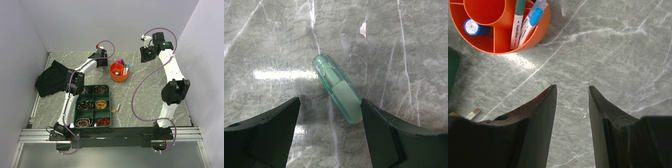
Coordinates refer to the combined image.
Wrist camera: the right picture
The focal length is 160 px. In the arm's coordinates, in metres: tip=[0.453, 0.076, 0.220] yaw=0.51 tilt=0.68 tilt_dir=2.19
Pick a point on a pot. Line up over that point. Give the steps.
Pot: at (531, 39)
Where the gripper would land: (584, 59)
Offset right in the picture ≈ -0.081 m
Offset up in the picture ≈ 0.044 m
Picture right, in the arm's axes = (cos(yaw), sin(yaw)) = (cos(0.51), sin(0.51)) = (0.873, 0.488)
Picture up, in the arm's axes = (-sin(yaw), cos(yaw)) = (-0.488, 0.873)
Move = offset right × picture right + offset up × picture up = -0.081 × (0.873, 0.488) + 0.044 × (-0.488, 0.873) = (-0.092, -0.001) m
Goal = tip + move = (0.453, 0.076) + (-0.092, -0.001) = (0.361, 0.075) m
Distance to move = √((-0.092)² + (-0.001)²) = 0.092 m
Already lined up (within 0.02 m)? 0.092 ≥ 0.02, so no
